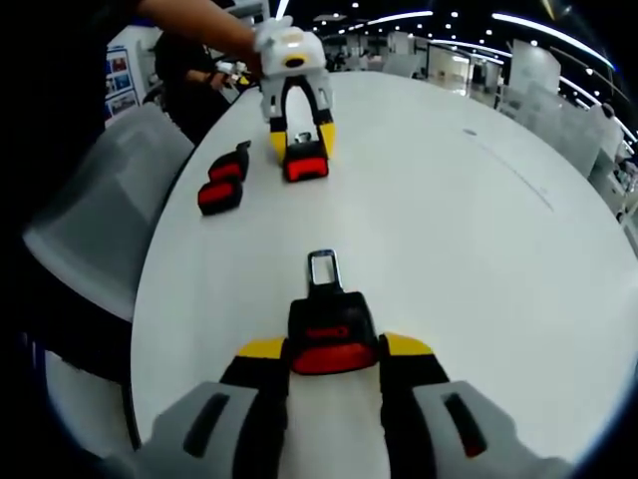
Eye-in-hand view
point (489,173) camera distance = 0.238 m
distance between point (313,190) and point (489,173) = 0.271 m
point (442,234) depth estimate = 0.174 m
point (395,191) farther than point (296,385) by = 0.107 m
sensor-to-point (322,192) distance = 0.224 m
